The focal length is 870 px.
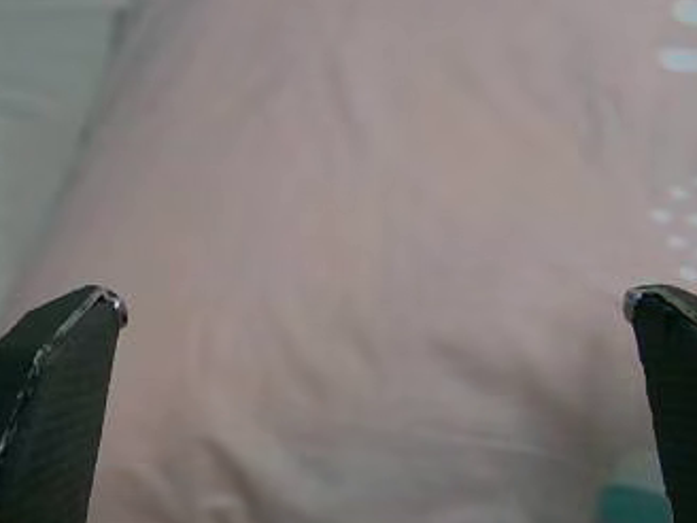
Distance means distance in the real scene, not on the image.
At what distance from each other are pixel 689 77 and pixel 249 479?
0.790 ft

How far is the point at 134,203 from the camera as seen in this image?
14.27 inches

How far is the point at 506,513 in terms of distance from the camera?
325mm

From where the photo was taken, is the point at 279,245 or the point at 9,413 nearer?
the point at 9,413

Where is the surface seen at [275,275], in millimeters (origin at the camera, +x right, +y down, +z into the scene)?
(-28, 5, 330)

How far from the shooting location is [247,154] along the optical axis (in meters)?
0.36

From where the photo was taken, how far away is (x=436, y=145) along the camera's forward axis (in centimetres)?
35.4

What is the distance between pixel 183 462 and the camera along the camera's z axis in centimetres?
31.9

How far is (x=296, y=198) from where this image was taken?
0.35 meters

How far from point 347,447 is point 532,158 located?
0.439 ft

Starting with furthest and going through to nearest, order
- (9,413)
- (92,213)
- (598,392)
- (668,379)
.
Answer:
(92,213), (598,392), (668,379), (9,413)

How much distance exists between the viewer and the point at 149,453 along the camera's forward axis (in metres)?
0.32

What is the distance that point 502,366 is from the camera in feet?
1.03

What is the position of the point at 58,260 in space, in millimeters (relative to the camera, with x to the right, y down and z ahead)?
(-122, -1, 362)

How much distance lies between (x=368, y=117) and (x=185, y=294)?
0.349 ft

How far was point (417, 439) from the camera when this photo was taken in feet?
1.05

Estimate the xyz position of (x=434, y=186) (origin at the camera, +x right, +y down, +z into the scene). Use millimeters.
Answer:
(34, -30, 344)

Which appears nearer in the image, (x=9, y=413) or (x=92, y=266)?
(x=9, y=413)

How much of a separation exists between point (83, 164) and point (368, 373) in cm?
18.2

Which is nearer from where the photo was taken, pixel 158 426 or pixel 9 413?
pixel 9 413

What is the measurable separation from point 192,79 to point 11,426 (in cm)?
33.6

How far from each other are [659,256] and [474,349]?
0.253 feet

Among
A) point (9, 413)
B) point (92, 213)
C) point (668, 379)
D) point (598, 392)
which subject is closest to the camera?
point (9, 413)
